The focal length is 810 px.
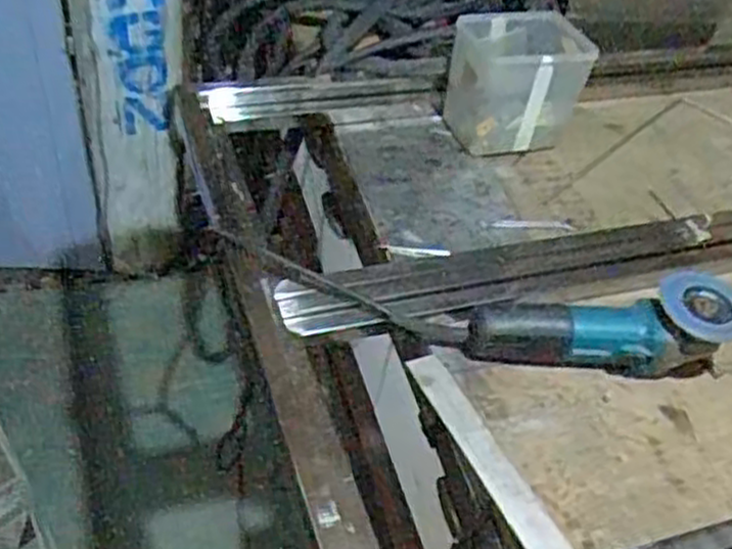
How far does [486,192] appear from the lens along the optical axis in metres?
1.073

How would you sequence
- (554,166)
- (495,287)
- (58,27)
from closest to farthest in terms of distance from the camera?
(495,287) → (554,166) → (58,27)

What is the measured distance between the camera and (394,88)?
116.0 centimetres

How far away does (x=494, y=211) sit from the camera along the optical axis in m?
1.053

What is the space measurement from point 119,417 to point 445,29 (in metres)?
1.054

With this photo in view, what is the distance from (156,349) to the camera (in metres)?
1.778

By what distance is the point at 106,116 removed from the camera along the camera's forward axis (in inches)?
64.46

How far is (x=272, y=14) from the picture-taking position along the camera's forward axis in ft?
4.404

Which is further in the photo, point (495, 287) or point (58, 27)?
point (58, 27)

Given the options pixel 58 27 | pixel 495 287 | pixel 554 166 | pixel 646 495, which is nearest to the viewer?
pixel 646 495

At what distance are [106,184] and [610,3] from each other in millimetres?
1098

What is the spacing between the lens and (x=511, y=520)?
0.713 meters

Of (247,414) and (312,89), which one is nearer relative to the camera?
(312,89)

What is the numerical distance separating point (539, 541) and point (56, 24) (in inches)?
54.52

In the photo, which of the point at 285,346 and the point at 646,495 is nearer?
the point at 646,495

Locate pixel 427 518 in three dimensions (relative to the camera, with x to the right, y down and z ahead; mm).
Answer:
(91, 360, 1187)

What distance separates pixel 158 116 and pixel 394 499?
91.4 cm

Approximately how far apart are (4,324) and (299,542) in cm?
85.2

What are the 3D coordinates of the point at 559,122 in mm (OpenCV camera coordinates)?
(270, -212, 1135)

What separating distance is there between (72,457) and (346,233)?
0.841 metres

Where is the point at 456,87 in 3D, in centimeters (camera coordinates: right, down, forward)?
(12.2, -25.2, 109.7)

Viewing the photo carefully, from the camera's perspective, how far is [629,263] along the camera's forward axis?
39.03 inches

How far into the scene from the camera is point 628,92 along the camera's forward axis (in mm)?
1256
